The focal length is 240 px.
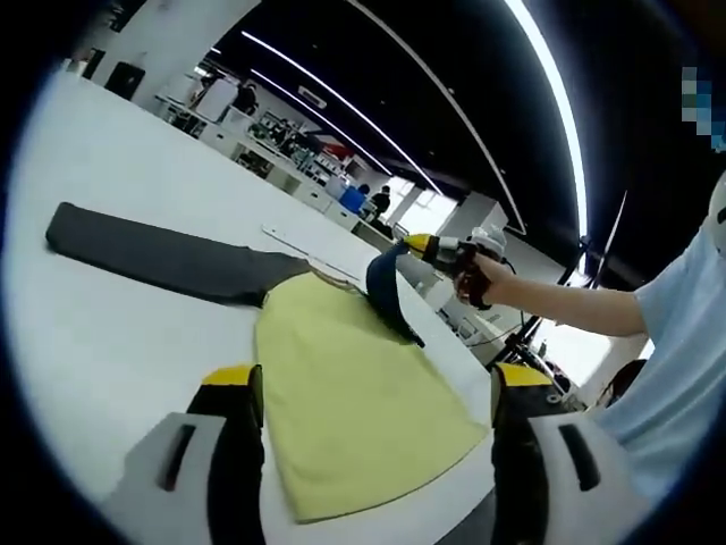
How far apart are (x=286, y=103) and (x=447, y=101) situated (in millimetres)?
4323

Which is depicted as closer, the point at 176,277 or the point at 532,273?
the point at 176,277

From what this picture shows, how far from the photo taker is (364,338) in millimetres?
368

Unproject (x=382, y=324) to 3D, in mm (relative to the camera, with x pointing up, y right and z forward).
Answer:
(-115, 16, 468)

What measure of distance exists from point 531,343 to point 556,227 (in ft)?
12.79

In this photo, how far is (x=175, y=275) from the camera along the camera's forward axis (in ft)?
0.61

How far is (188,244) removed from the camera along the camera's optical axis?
0.792 feet

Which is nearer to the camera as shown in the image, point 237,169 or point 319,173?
point 237,169

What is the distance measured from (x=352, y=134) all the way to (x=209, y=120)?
4514mm

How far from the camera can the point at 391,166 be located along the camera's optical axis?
5.59 meters

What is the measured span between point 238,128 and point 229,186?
5.897 feet

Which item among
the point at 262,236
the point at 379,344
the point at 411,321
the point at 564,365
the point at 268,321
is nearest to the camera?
the point at 268,321

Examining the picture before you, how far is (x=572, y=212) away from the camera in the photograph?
267.3 centimetres

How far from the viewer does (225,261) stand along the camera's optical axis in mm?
278

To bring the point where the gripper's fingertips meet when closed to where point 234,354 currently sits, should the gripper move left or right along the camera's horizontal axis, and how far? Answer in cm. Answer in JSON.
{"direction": "left", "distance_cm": 12.4}

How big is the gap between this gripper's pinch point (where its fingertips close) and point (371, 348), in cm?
24.5

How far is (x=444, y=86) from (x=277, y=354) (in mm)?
3082

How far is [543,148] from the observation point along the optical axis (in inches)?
84.22

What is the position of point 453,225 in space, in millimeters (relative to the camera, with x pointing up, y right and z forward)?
(834, 1591, 4633)

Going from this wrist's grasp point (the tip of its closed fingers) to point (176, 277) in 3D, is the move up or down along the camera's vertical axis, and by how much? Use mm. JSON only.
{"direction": "up", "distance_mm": 39}

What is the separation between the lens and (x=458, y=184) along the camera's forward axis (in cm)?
493.8

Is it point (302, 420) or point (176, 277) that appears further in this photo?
point (176, 277)

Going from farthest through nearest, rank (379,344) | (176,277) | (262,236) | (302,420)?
(262,236), (379,344), (176,277), (302,420)

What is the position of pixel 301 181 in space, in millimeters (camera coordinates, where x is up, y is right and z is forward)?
(870, -750, 2253)

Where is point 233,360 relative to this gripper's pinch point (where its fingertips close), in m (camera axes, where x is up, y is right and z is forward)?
(-0.032, -0.122, 0.047)

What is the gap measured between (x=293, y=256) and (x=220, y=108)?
2.12 metres

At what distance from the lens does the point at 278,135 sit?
15.955ft
